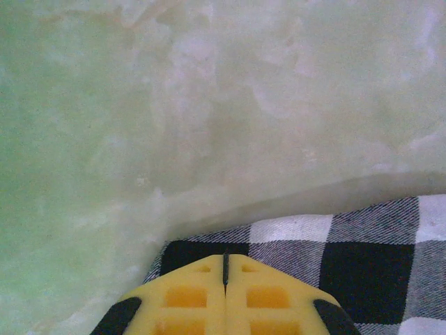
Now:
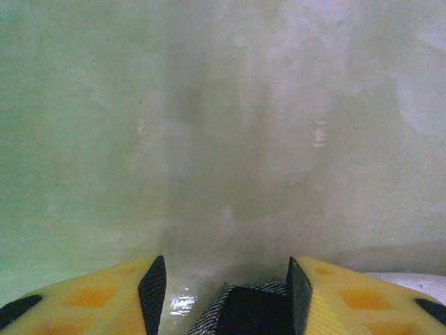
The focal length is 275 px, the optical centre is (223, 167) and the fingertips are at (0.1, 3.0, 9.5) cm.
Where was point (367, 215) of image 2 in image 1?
[255, 178]
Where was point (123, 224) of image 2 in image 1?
[89, 211]
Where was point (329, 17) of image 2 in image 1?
[199, 55]
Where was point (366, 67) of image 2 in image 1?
[230, 81]
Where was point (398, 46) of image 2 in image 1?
[248, 65]
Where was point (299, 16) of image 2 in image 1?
[180, 58]
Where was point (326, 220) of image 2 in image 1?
[227, 187]
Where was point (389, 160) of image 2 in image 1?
[260, 138]
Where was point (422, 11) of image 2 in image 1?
[257, 43]
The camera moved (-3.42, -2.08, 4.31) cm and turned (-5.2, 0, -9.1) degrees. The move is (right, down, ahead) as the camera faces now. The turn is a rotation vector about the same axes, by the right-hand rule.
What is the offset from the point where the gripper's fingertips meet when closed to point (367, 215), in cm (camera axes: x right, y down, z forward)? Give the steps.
In image 1: (255, 178)
Lens distortion: small
Without the rotation = (255, 178) rotated by (5.2, 0, 9.1) degrees = (255, 158)
Disparity in x = 255 - 367 = -112 px
Pixels from centre = 255 - 223 = 32 px
Depth = (focal length · move right - pixels from centre · move ahead) / disparity = (275 · (-3.42) - 32 · 4.31) / (-112) = (-940.5 - 137.92) / (-112) = -1078.42 / (-112) = 9.6 cm
Right of the camera = (x - centre x) · depth / focal length = (367 - 223) · 9.6 / 275 = 5.0 cm
Down from the camera = (y - centre y) · depth / focal length = (215 - 167) · 9.6 / 275 = 1.7 cm
From the fingertips = (right, down, depth) - fingertips = (5.0, 1.7, 9.6) - (0.1, 3.0, 9.5) = (4.9, -1.3, 0.1) cm
Would closing now pinch that exact spot? no
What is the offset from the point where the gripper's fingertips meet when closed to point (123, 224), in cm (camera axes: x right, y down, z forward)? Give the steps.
In image 1: (89, 211)
Lens distortion: small
Without the rotation = (89, 211) rotated by (5.2, 0, 9.1) degrees = (87, 164)
Disparity in y = 164 - 224 = -60 px
Pixels from centre = 164 - 167 = -3 px
Depth = (focal length · move down - pixels from centre · move ahead) / disparity = (275 · (-2.08) - (-3) · 4.31) / (-60) = (-572 - (-12.93)) / (-60) = -559.07 / (-60) = 9.3 cm
Right of the camera = (x - centre x) · depth / focal length = (123 - 223) · 9.3 / 275 = -3.4 cm
Down from the camera = (y - centre y) · depth / focal length = (224 - 167) · 9.3 / 275 = 1.9 cm
From the fingertips = (right, down, depth) - fingertips = (-3.4, 1.9, 9.3) - (0.1, 3.0, 9.5) = (-3.5, -1.1, -0.2) cm
Would closing now pinch that exact spot? maybe
